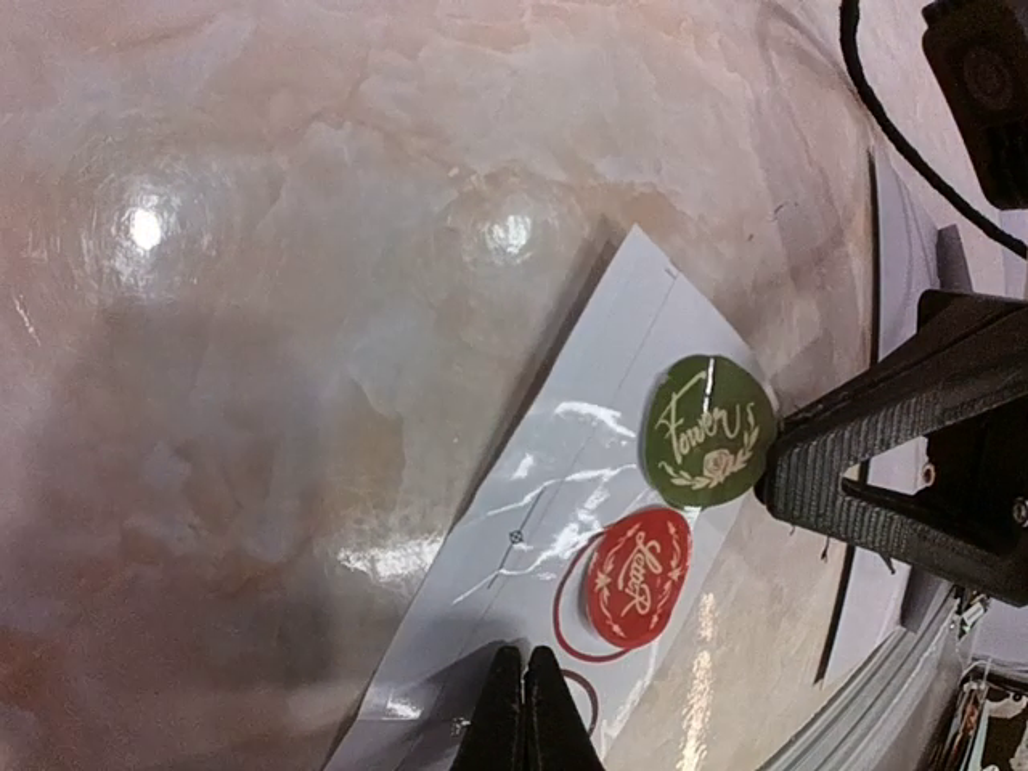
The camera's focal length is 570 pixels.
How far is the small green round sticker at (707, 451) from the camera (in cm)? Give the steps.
Real size ≈ 3.2 cm
Endpoints: (703, 507), (716, 357)
Size in the image = √((716 − 703)² + (507 − 357)²) = 151 px
Depth = focal length × real size ÷ size in the image = 570 × 3.2 ÷ 151 = 12.1 cm
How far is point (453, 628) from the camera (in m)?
0.09
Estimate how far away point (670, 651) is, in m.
0.12
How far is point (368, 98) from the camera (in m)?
0.08
